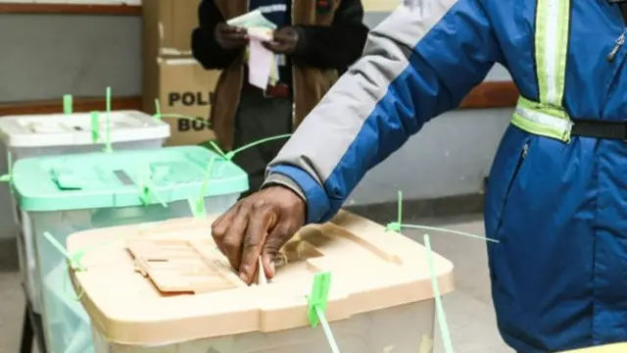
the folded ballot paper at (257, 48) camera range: 3.44 m.
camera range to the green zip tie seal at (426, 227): 2.18 m.
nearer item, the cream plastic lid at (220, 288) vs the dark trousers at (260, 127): The cream plastic lid.
